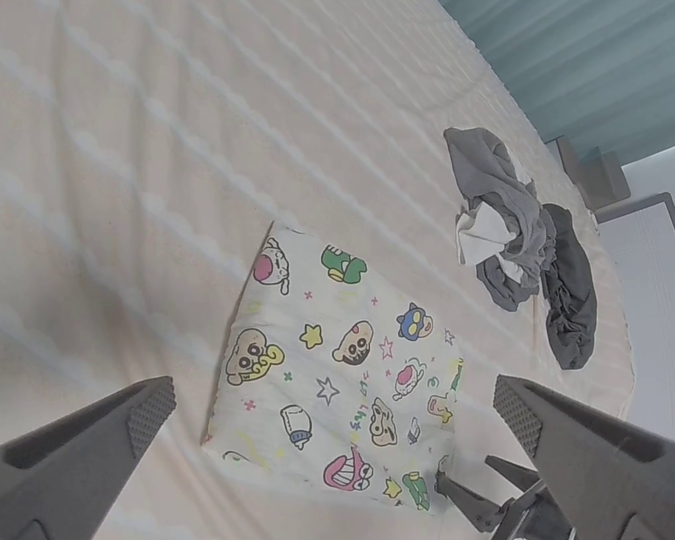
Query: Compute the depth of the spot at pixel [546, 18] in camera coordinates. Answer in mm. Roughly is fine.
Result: 1047 mm
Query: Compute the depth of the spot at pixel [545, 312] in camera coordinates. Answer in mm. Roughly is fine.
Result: 781 mm
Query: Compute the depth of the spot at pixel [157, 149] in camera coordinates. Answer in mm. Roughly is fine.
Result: 270 mm
